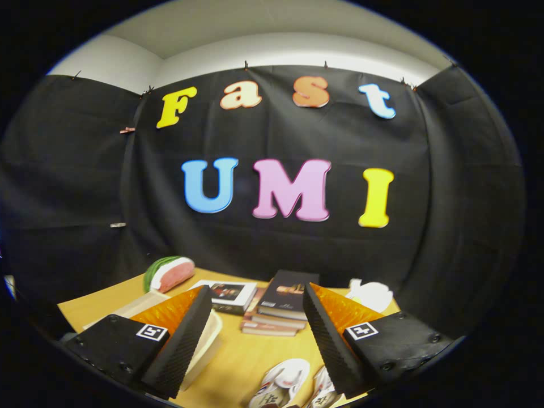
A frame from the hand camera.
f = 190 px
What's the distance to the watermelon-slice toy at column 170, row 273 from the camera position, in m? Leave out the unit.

0.630

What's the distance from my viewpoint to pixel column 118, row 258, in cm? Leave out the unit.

92.4

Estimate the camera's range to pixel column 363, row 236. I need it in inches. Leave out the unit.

32.9

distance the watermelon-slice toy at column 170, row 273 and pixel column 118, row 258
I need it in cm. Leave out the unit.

74.0

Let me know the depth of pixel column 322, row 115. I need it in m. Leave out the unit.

0.853

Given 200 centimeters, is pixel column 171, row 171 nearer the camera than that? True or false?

True

